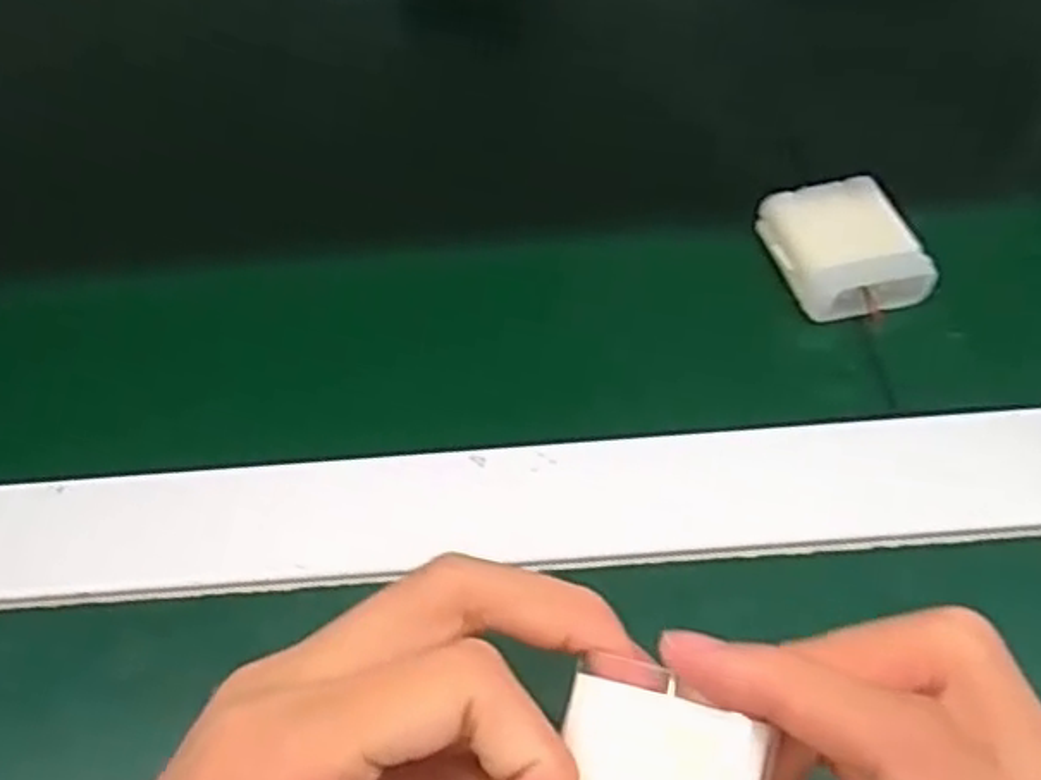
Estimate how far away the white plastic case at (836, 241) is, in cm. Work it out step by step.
Edge pixels: (810, 185), (883, 311)
Actual size ≈ 5.1 cm
Apparent size = √((883 − 810)² + (311 − 185)²) = 146 px
Focal length ≈ 980 px
Depth = focal length × actual size ÷ apparent size = 980 × 5.1 ÷ 146 = 34.2 cm
